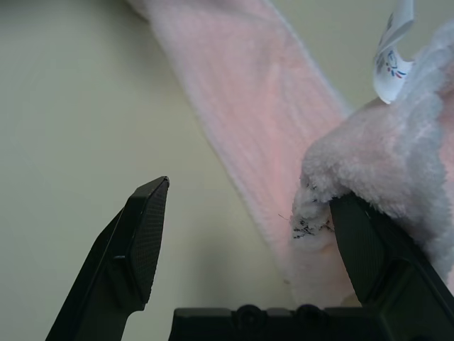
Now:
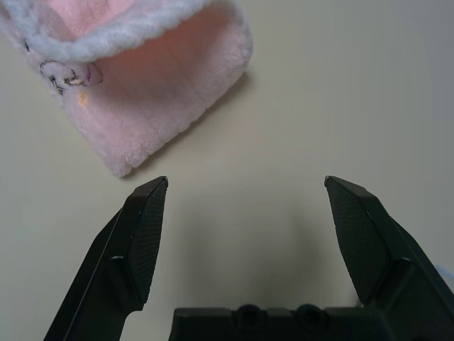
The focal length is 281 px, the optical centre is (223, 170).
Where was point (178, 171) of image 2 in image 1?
hidden
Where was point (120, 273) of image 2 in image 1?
on the gripper
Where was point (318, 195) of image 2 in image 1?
out of view
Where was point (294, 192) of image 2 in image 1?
out of view
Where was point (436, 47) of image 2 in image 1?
out of view
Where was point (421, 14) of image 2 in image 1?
out of view
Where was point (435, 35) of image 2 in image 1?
out of view
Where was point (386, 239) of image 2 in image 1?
on the gripper
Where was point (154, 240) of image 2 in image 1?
on the gripper
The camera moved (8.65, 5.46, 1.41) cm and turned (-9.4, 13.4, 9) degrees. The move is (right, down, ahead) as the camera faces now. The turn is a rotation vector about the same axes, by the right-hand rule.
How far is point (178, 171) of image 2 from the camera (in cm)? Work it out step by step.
In image 1: hidden, so can't triangulate
Estimated depth ≈ 19.8 cm
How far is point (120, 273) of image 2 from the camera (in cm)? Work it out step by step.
In image 1: it moves with the camera, so can't triangulate
Estimated depth ≈ 8.2 cm
